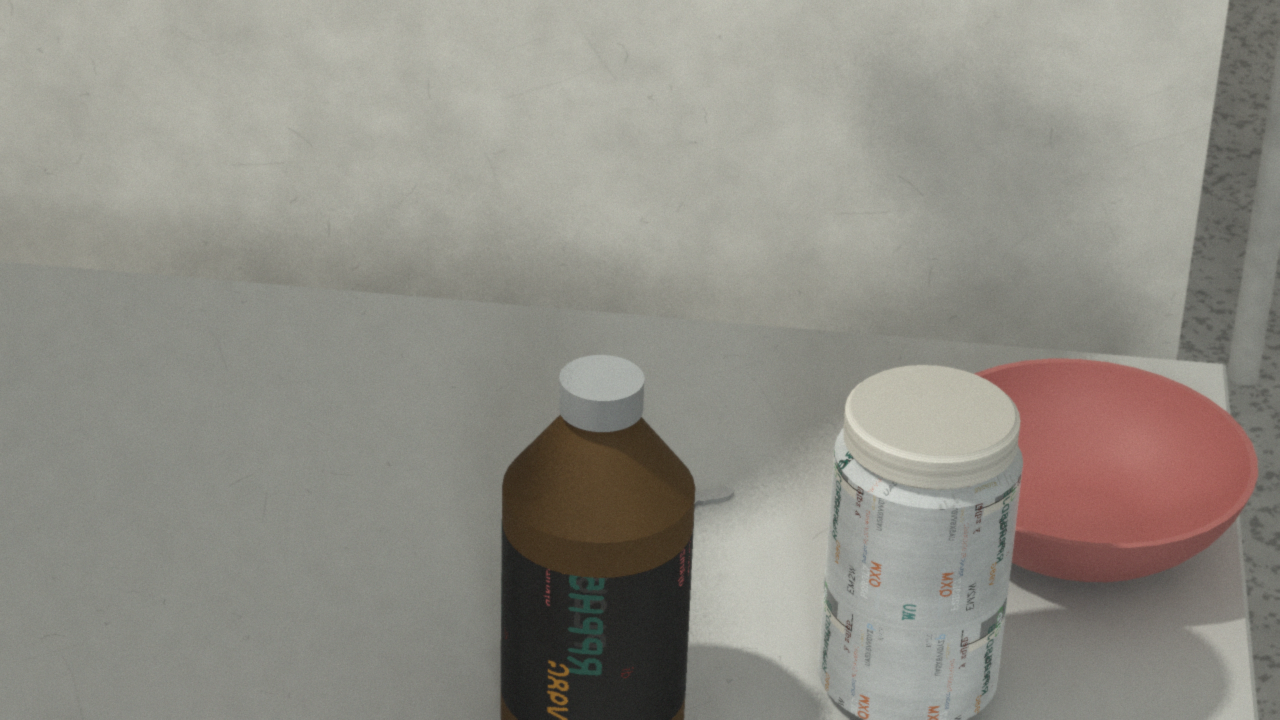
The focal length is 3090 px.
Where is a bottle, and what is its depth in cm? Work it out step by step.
Pixel: (596, 559)
Endpoints: (502, 537), (692, 538)
Size in the image = √((692 - 502)² + (538 - 537)²) = 190 px
Physical size ≈ 6.8 cm
Depth = focal length × physical size / size in the image = 3090 × 6.8 / 190 = 110.6 cm
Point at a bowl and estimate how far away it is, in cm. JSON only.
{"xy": [1120, 469], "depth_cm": 130.8}
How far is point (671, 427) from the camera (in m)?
1.339
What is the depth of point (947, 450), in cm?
110.2
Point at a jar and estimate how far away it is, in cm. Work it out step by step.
Pixel: (920, 545)
Endpoints: (828, 537), (1012, 551)
Size in the image = √((1012 - 828)² + (551 - 537)²) = 185 px
Physical size ≈ 6.7 cm
Depth = focal length × physical size / size in the image = 3090 × 6.7 / 185 = 111.9 cm
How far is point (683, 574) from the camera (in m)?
1.115
